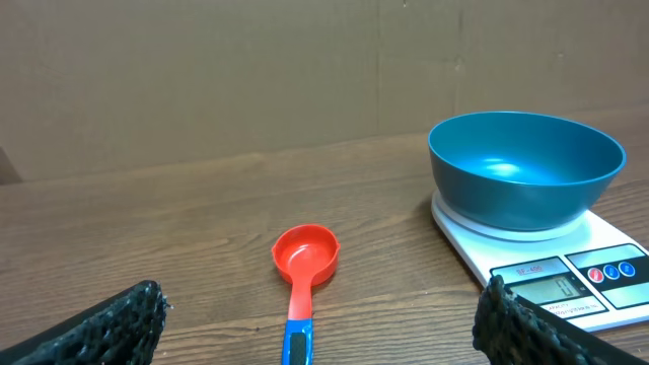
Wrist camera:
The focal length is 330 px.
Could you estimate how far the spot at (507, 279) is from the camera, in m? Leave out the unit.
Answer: 0.280
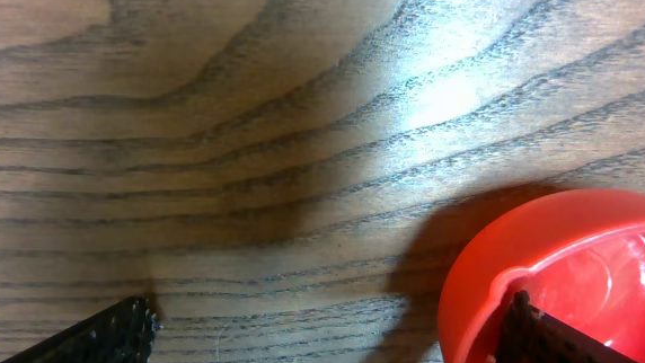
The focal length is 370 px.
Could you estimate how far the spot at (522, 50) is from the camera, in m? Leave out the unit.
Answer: 0.082
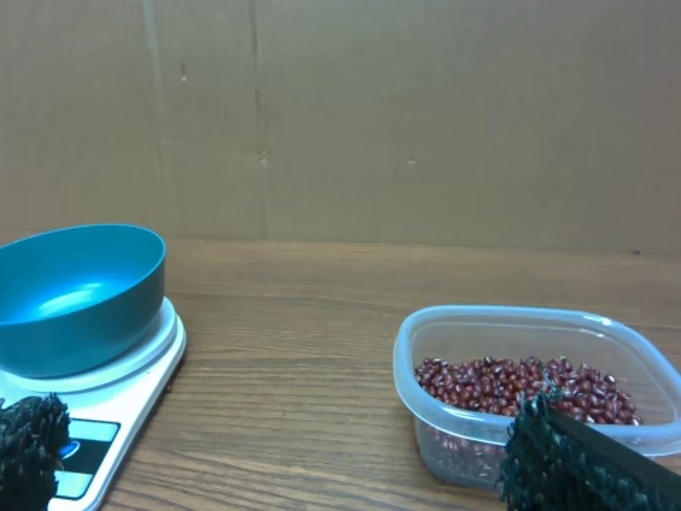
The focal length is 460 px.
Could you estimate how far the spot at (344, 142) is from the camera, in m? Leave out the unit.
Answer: 0.588
